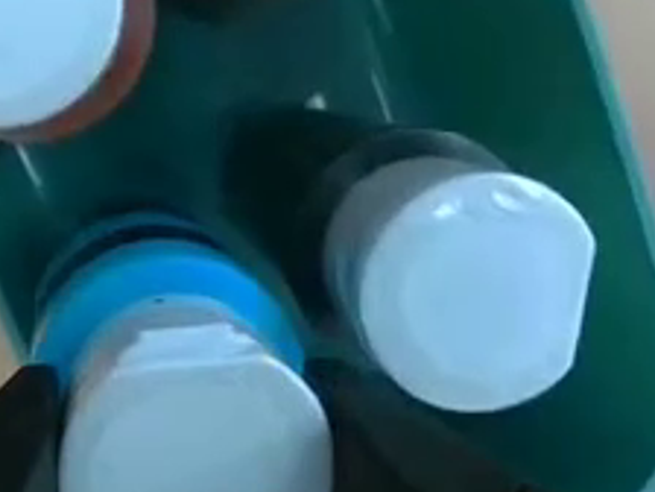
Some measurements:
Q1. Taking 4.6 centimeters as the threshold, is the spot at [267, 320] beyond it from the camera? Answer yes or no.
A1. yes

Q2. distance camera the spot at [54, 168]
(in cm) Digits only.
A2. 19.2

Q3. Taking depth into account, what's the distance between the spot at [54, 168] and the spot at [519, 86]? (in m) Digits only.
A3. 0.091

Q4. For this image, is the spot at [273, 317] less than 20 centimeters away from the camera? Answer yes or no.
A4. yes

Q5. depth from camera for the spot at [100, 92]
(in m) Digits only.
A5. 0.103

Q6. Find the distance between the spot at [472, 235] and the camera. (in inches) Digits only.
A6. 4.2

